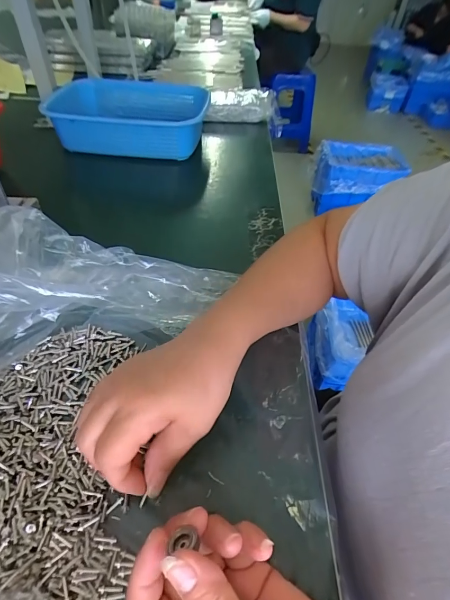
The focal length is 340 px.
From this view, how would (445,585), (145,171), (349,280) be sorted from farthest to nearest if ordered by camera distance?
(145,171)
(349,280)
(445,585)

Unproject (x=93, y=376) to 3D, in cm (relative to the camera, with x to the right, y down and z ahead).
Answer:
(-12.2, 7.1, 31.7)

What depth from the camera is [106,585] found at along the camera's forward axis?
217 mm

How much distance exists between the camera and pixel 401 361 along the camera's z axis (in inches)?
9.01

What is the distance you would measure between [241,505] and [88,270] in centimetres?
24.6

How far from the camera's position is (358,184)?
1609 mm

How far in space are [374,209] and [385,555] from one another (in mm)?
256

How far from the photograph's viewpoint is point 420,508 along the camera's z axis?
187mm

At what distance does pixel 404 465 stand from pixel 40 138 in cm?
86.4

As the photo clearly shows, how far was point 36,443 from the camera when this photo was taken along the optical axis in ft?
0.883

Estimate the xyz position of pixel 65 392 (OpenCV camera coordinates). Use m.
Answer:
(-0.143, 0.084, 0.306)

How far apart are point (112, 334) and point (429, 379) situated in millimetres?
280

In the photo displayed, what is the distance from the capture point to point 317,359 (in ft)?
3.147

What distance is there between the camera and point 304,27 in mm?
1430

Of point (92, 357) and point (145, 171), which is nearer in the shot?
point (92, 357)

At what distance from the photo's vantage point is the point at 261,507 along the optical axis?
254 mm

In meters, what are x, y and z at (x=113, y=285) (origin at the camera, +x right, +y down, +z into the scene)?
(-0.111, -0.014, 0.336)

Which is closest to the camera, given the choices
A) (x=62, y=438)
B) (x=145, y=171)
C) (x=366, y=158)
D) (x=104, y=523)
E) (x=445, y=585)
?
(x=445, y=585)

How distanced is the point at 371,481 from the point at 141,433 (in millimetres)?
153

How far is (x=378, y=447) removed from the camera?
0.727 ft

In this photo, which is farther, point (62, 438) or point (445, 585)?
point (62, 438)

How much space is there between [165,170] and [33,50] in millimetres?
377
